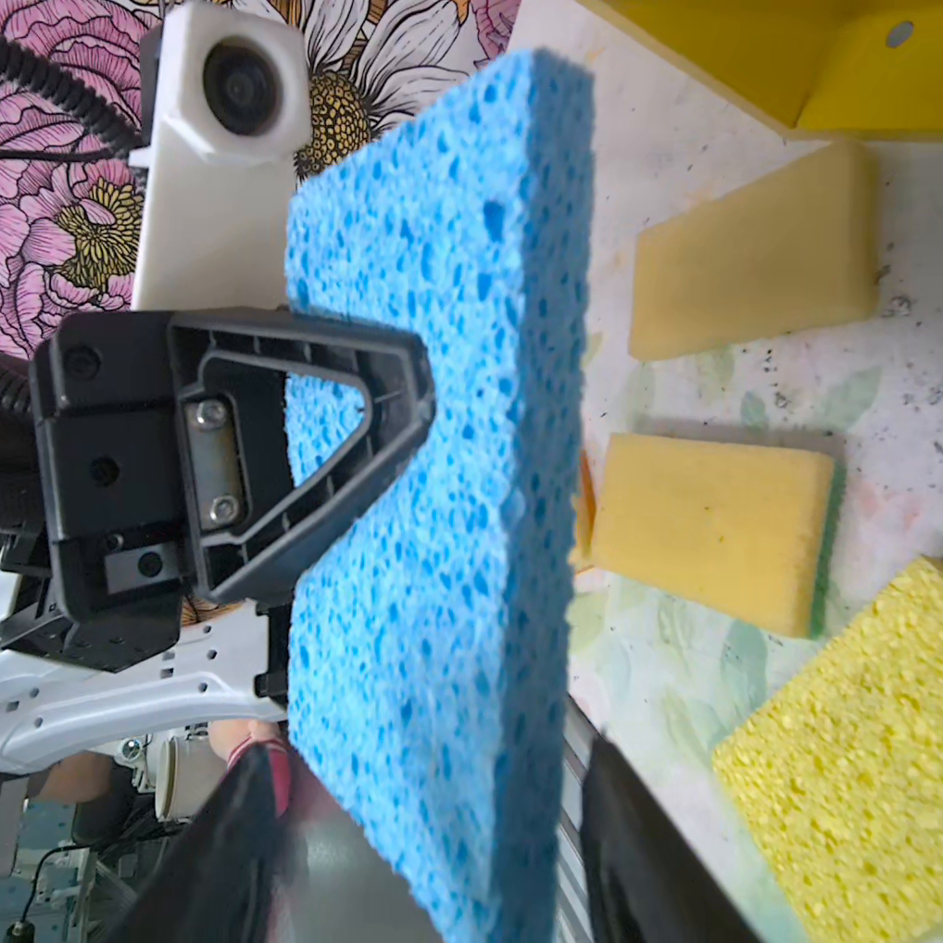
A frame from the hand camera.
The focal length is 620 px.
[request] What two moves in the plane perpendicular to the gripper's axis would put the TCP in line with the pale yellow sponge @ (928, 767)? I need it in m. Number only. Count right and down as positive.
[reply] +0.17, +0.10
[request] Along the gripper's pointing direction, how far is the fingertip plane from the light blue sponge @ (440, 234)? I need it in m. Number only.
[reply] 0.04
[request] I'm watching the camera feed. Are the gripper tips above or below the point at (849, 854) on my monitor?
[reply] above
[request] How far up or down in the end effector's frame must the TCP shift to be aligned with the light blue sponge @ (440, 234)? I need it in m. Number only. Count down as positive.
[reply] -0.07
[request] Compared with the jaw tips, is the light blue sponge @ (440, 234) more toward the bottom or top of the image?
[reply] top
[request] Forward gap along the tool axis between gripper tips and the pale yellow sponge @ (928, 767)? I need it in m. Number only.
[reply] 0.07
